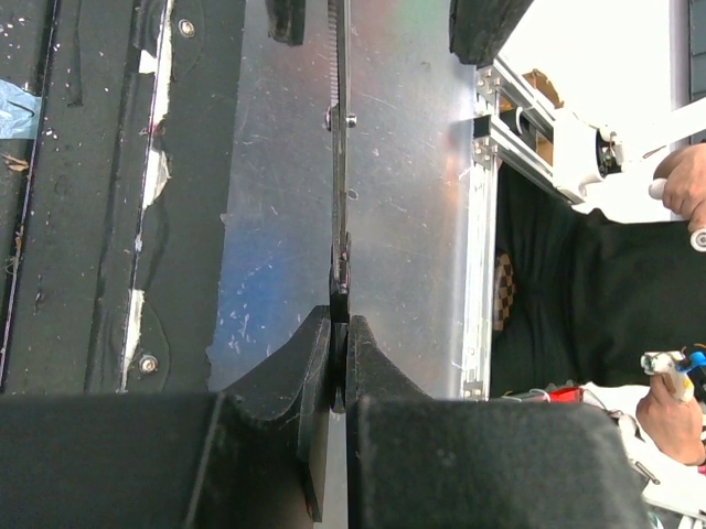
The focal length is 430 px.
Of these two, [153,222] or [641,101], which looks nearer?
[153,222]

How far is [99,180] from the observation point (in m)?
0.273

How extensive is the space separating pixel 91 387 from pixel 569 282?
917 mm

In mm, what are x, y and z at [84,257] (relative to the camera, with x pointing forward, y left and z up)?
(265, 168, 8)

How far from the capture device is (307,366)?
9.4 cm

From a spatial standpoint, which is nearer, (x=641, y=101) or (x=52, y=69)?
(x=52, y=69)

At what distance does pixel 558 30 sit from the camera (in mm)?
2065

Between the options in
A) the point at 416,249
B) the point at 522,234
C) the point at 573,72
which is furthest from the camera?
the point at 573,72

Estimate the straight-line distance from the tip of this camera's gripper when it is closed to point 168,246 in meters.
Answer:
0.200

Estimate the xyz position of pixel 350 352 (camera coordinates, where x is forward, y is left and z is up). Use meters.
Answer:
(0.104, 0.001, -0.020)

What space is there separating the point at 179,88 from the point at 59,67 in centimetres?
7.3

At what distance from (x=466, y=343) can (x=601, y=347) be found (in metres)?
0.449

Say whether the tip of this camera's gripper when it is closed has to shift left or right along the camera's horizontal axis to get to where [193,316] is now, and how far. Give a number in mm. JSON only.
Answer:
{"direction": "left", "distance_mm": 112}

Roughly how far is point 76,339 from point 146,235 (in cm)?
7.8

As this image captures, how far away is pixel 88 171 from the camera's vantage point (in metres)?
0.268

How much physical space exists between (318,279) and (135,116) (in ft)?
0.650

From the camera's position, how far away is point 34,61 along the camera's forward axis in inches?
9.97

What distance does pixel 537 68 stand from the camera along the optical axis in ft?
6.228

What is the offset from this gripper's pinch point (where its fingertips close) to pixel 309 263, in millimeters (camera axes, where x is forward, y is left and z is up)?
(248, 36, 24)

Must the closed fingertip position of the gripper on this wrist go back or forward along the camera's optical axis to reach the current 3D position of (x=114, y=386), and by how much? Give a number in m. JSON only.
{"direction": "forward", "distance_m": 0.125}

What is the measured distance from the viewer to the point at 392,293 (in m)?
0.493

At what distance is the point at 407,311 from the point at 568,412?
0.486 m

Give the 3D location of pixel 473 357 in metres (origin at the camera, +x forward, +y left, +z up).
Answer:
(0.632, -0.173, -0.129)

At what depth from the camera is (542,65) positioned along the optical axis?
1.956 m

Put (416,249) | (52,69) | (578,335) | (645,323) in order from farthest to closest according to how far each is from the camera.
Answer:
(578,335)
(645,323)
(416,249)
(52,69)

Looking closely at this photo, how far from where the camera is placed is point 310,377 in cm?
8.8

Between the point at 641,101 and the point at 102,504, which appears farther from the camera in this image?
the point at 641,101
